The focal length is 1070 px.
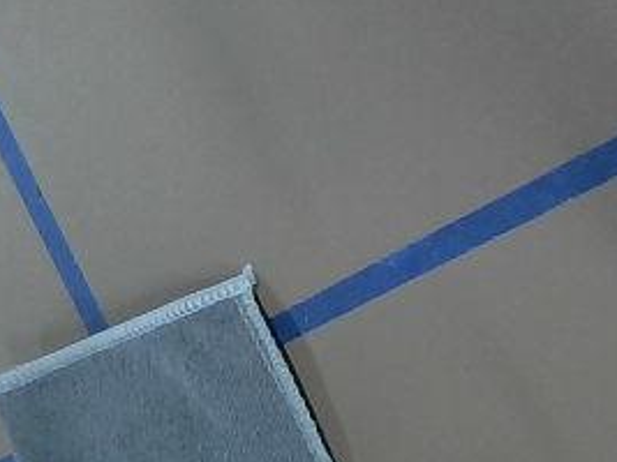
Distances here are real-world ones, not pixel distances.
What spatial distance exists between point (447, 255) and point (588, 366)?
5.3cm

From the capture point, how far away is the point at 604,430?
0.30m

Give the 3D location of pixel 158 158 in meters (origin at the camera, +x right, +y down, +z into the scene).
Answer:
(-0.051, -0.025, 0.373)

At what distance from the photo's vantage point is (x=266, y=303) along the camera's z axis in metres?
0.36

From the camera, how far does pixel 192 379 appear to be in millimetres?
382

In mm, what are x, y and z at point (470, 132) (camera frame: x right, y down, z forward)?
(47, -29, 310)

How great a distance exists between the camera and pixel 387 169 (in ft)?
1.07

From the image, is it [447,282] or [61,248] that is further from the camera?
[61,248]

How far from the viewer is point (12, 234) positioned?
41.7 centimetres

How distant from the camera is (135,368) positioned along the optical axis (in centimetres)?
39.5

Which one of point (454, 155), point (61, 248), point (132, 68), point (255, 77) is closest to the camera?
point (454, 155)

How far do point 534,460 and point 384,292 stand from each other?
0.226 feet

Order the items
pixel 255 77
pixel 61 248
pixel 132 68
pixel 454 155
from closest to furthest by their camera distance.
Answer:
1. pixel 454 155
2. pixel 255 77
3. pixel 132 68
4. pixel 61 248

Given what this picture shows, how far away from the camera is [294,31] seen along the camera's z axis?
1.100 ft

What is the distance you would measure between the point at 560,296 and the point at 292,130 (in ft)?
0.33

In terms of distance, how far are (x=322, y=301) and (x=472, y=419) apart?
0.06m

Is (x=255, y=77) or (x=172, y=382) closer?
(x=255, y=77)

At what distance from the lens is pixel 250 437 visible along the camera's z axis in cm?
37.2

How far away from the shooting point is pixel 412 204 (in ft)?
1.06

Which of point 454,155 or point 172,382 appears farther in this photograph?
point 172,382

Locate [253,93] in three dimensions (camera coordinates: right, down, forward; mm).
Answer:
(-18, -45, 348)

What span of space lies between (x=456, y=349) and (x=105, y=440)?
0.15 meters

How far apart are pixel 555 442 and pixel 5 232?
224mm
